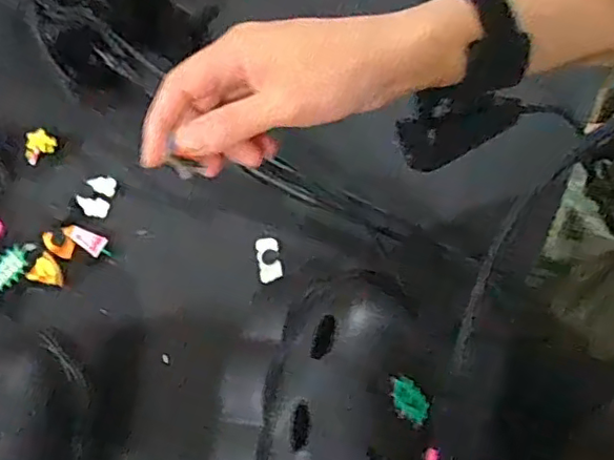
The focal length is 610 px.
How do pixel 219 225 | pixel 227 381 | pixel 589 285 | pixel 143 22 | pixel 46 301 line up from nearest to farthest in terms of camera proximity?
pixel 227 381 → pixel 46 301 → pixel 219 225 → pixel 143 22 → pixel 589 285

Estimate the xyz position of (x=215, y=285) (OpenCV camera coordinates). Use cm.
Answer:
(-6.3, 3.8, 41.0)

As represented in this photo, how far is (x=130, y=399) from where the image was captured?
367 millimetres

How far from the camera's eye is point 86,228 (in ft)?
1.358

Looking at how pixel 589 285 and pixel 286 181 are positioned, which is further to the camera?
pixel 589 285

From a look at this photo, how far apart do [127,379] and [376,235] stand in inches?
7.47

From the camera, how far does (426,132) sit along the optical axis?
355mm

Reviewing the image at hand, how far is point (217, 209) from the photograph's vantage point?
0.433 metres

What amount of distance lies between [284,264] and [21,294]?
176 mm

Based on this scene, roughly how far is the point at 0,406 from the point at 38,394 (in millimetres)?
19

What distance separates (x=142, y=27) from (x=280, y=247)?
0.687ft

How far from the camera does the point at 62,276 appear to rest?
0.398 m

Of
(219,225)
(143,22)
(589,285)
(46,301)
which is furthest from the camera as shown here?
(589,285)

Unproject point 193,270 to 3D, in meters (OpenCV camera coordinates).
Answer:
(-0.078, 0.028, 0.414)

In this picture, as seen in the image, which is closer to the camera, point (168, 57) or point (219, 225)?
point (219, 225)

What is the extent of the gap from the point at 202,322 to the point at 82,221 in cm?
11.4

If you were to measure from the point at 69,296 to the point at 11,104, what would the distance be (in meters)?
0.160

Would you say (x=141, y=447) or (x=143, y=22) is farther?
(x=143, y=22)

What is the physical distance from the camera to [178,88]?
0.980 feet

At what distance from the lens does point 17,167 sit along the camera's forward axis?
43.4 cm

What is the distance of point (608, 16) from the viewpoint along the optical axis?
0.346 metres

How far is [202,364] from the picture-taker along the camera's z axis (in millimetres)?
387

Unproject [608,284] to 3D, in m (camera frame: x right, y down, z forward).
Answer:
(0.393, 0.072, 0.823)
